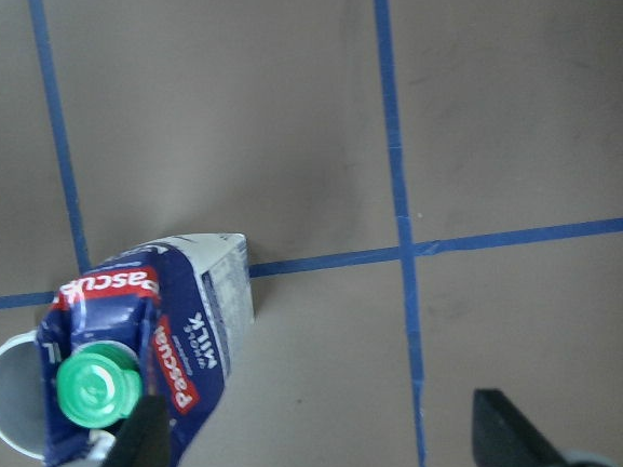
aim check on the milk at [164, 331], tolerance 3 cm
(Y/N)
N
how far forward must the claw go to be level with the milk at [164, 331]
6.8 cm in the pointing direction.
